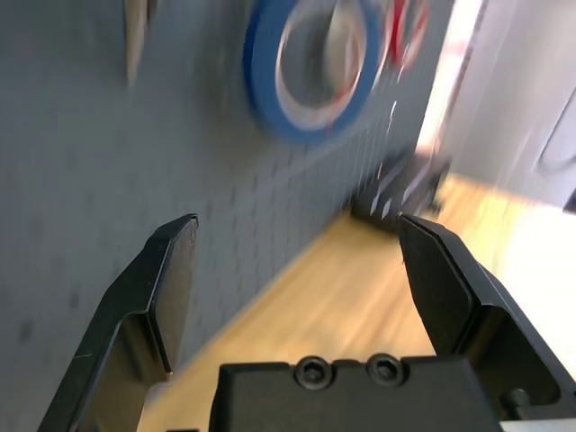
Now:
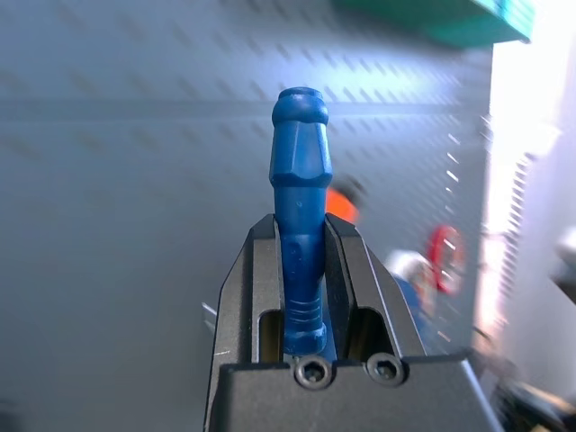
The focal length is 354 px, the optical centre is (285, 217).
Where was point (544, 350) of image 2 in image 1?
[474, 163]
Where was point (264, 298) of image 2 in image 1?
moved
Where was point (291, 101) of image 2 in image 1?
out of view
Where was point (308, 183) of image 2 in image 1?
out of view
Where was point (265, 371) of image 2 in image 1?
on the gripper
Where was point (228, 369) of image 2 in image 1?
on the gripper
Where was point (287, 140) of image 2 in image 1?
out of view
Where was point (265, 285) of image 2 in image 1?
moved
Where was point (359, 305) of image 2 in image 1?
on the gripper
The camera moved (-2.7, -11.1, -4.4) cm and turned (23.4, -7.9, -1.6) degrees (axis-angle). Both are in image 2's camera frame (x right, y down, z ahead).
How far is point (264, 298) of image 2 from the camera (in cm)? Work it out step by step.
Match in image 1: it moved, so can't triangulate
Depth by eye ≈ 8.7 cm
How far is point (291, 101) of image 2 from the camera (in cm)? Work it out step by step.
Match in image 1: out of view, so can't triangulate
Depth by eye ≈ 12.2 cm
